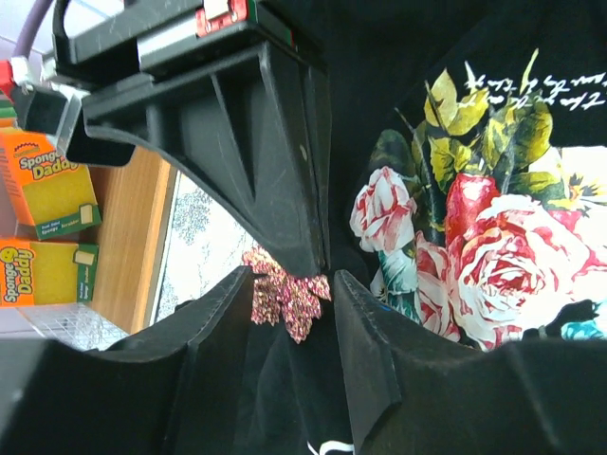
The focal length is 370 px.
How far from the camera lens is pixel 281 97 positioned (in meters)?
0.121

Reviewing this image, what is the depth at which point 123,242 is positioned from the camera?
1.383 ft

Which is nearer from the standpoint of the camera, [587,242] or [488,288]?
[587,242]

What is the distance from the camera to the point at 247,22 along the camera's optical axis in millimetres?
110

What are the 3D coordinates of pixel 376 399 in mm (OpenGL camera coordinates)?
(15, -32, -70)

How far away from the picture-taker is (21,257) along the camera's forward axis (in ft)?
1.291

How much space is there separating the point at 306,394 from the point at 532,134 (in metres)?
0.184

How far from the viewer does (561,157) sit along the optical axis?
0.184 m

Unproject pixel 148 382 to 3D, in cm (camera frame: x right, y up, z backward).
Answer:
(-1.9, -1.9, -4.7)

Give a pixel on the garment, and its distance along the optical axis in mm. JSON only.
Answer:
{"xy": [398, 77], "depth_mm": 242}

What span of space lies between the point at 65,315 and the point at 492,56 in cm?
48.3

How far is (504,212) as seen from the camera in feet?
0.631

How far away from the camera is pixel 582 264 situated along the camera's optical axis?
0.173 metres

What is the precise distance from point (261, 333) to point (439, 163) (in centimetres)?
17.0

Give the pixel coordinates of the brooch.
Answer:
[289, 301]

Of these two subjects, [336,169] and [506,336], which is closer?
[506,336]

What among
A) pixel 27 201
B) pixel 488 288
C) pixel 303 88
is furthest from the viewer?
pixel 27 201

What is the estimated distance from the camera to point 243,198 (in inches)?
5.64

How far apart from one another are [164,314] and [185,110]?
0.922 ft
